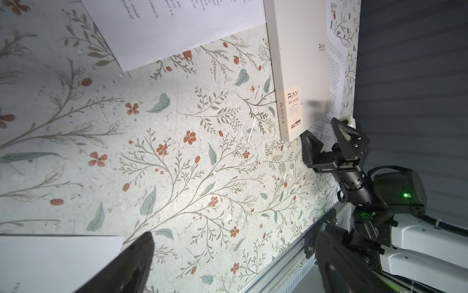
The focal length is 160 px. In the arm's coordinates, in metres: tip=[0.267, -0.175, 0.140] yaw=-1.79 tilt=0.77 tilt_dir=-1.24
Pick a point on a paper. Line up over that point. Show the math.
Paper: at (148, 29)
Going straight down, the gripper lands at: (162, 185)
Error right in the picture ≈ -0.009 m
Error up in the picture ≈ 0.156 m
Picture right, in the arm's axes = (cos(yaw), sin(yaw)) = (cos(-1.79), sin(-1.79)) = (-0.217, -0.976)
Picture up, in the arm's axes = (-sin(yaw), cos(yaw)) = (0.976, -0.217)
Move = error right · picture right + error up · picture up = -0.009 · (-0.217, -0.976) + 0.156 · (0.976, -0.217) = (0.154, -0.025) m
New position = tip + move = (0.267, -0.175) + (0.154, -0.025) = (0.421, -0.200) m
Length of the move = √(0.154² + (-0.025)²) = 0.156 m
Lined up already (within 0.02 m)? 0.156 ≥ 0.02, so no
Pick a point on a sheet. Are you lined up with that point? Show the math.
Sheet: at (320, 128)
Going straight down, the gripper lands at: (162, 185)
Error right in the picture ≈ 0.414 m
Error up in the picture ≈ 0.061 m
Picture right, in the arm's axes = (cos(yaw), sin(yaw)) = (cos(-1.79), sin(-1.79)) = (-0.217, -0.976)
Picture up, in the arm's axes = (-sin(yaw), cos(yaw)) = (0.976, -0.217)
Move = error right · picture right + error up · picture up = 0.414 · (-0.217, -0.976) + 0.061 · (0.976, -0.217) = (-0.030, -0.417) m
New position = tip + move = (0.267, -0.175) + (-0.030, -0.417) = (0.237, -0.592) m
Length of the move = √((-0.030)² + (-0.417)²) = 0.418 m
Lined up (within 0.02 m)? 0.418 ≥ 0.02, so no
